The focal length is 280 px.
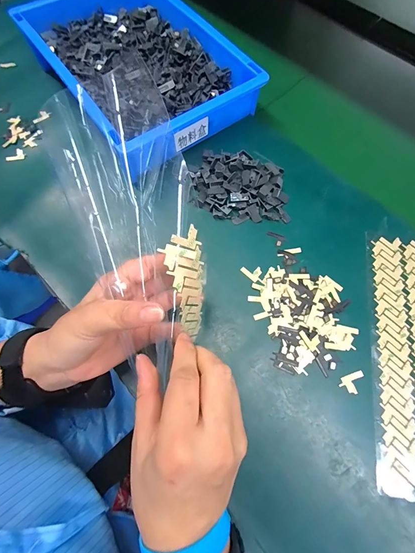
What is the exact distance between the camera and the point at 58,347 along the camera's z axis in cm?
21.5

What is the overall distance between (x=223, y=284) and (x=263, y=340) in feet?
0.236

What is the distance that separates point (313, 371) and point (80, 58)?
492 millimetres

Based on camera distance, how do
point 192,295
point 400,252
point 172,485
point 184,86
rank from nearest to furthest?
point 172,485 < point 192,295 < point 400,252 < point 184,86

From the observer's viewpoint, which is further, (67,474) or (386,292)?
(386,292)

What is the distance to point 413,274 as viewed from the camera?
0.304 m

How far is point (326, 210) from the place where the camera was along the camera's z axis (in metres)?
0.331

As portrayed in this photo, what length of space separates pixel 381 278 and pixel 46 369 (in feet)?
1.088

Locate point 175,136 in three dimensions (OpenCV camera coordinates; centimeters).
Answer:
(-3.7, -16.9, 32.3)

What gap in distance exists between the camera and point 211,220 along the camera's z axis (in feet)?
1.086

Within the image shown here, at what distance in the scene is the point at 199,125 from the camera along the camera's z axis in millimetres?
331

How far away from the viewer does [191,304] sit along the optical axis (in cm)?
22.3

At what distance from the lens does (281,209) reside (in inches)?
12.86

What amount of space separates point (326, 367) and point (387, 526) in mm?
127

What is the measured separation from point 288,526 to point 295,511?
1.2 cm

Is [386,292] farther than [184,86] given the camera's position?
No

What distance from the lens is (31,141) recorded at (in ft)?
1.242

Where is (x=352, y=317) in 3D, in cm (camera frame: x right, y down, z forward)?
(15.3, 4.1, 29.5)

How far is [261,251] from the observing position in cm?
32.1

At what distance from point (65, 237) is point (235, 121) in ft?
0.894

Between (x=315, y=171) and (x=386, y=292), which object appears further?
(x=315, y=171)

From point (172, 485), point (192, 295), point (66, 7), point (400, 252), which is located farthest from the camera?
point (66, 7)

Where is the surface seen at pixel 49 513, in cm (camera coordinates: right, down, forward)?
(-10.6, 15.9, 21.1)
